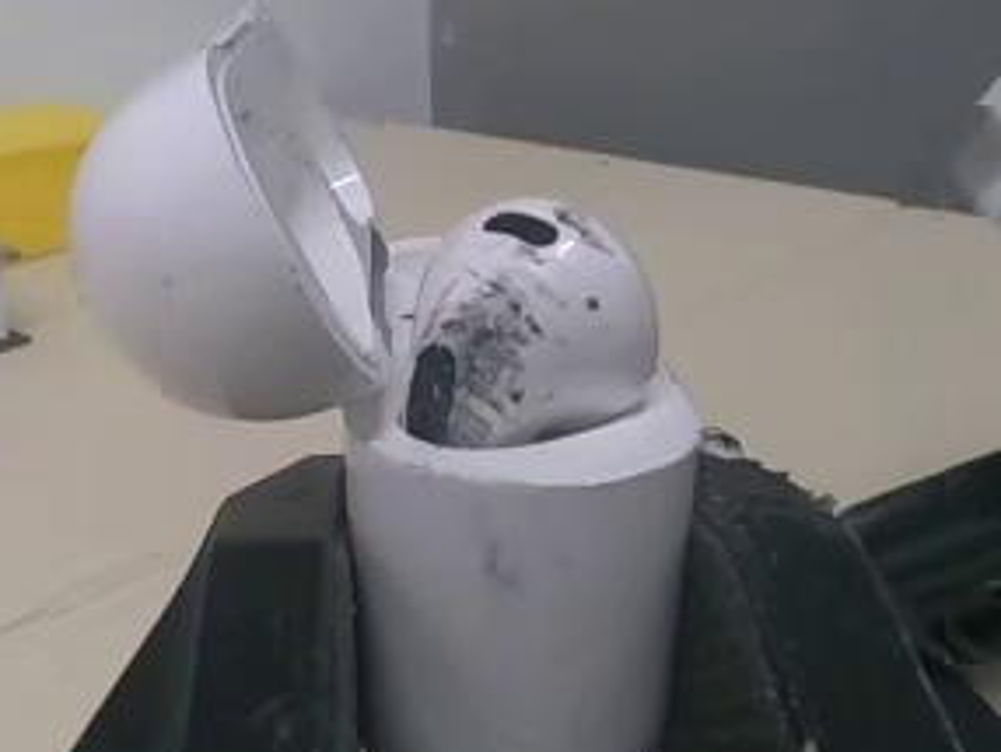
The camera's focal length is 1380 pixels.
1. Give me the depth of the white earbud case at (509,613). Use m. Format: JSON
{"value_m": 0.074}
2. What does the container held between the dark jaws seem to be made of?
Plastic, by the look of it
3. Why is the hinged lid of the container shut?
It isn't shut; it's open.
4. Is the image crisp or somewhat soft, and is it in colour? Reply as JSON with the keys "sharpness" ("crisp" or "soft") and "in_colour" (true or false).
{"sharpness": "soft", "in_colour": true}
